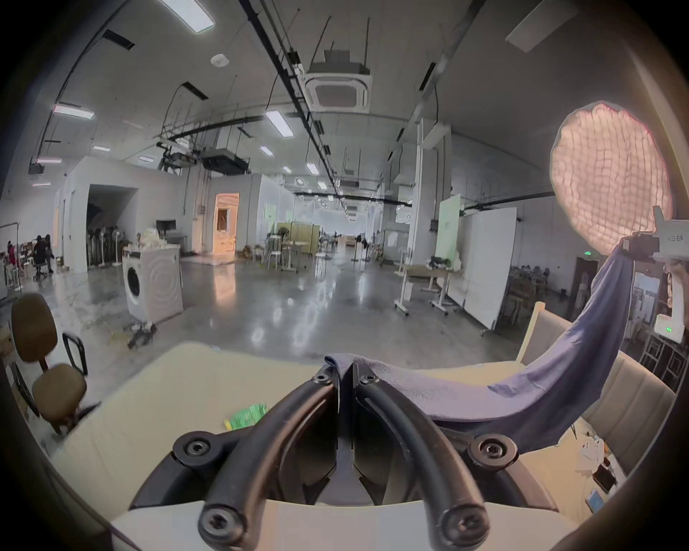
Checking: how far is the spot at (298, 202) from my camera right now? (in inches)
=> 280 inches.
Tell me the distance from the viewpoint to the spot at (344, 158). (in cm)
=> Somewhere near 764 centimeters.
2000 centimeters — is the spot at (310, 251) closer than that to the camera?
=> Yes
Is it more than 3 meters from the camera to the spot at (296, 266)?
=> Yes
